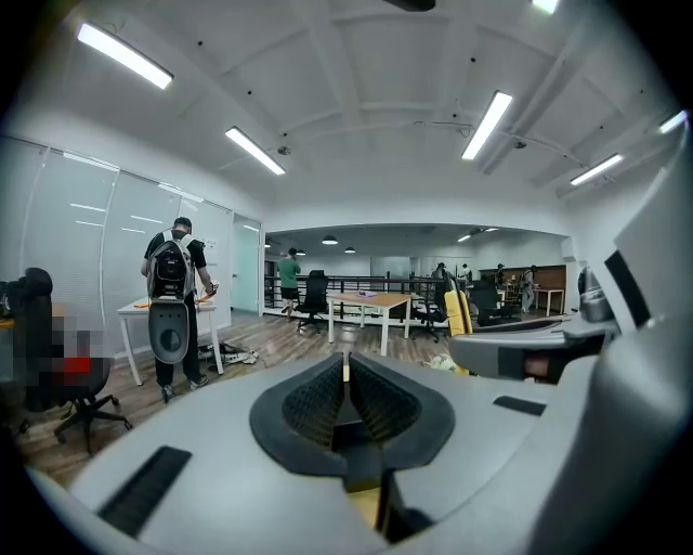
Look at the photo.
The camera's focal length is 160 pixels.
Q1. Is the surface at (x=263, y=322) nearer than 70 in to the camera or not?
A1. No

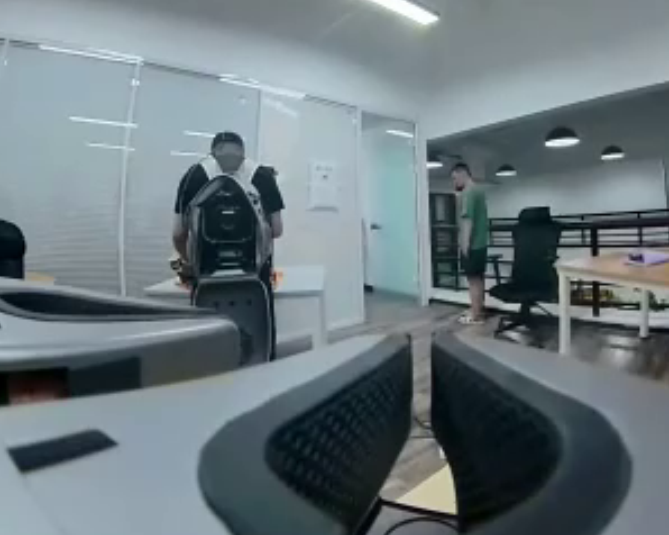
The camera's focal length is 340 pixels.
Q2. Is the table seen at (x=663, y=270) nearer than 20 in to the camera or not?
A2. No

